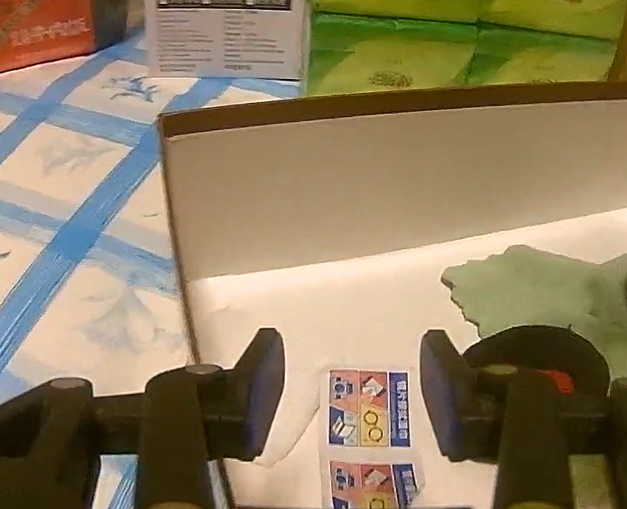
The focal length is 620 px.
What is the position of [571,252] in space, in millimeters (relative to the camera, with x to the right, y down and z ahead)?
(173, 1, 389)

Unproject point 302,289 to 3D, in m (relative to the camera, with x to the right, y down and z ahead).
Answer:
(-0.006, 0.020, 0.354)

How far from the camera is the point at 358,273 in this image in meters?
0.36

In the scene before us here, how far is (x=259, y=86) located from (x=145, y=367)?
0.28m

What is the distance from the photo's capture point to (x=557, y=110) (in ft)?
1.07

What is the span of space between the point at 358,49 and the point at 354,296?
0.677ft

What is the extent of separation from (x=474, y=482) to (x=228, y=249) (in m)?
0.18

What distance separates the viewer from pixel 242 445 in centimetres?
9.8

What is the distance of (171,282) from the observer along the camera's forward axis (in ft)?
1.15

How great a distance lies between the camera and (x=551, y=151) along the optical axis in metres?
0.35

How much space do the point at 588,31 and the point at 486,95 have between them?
0.22 m

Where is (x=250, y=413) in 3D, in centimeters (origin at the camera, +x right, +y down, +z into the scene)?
(-1.0, 2.6, 9.9)

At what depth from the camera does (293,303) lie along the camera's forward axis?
34.6cm

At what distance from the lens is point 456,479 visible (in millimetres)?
280

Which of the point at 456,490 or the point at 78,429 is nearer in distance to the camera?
the point at 78,429

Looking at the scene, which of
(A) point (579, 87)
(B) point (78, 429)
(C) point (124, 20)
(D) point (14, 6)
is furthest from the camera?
(C) point (124, 20)

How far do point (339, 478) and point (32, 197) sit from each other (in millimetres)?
272

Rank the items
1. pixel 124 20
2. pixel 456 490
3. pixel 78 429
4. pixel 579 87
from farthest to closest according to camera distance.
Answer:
pixel 124 20
pixel 579 87
pixel 456 490
pixel 78 429

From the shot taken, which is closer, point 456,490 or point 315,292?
point 456,490

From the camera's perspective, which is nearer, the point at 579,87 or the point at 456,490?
the point at 456,490

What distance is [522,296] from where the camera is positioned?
0.35 m

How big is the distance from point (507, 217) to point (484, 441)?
0.31 metres

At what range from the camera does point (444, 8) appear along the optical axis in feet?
1.42
